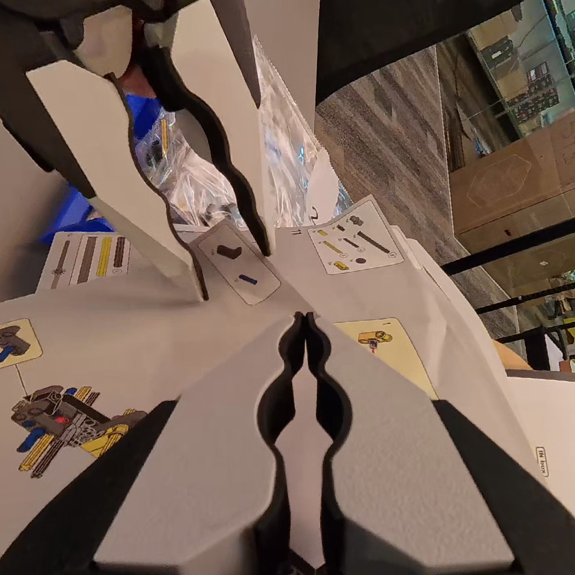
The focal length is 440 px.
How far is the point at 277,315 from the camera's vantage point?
0.690 ft

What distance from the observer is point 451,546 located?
0.195 feet

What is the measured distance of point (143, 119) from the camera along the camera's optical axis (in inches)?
17.91

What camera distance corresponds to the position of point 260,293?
219 mm

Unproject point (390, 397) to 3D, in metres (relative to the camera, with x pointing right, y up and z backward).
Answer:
(0.023, -0.024, -0.092)

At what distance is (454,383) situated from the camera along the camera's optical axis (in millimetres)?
185

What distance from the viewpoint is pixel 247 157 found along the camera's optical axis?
202 mm

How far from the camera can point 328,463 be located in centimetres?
7.5

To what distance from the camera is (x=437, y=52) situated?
166.24 inches

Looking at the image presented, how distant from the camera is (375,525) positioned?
6.3cm
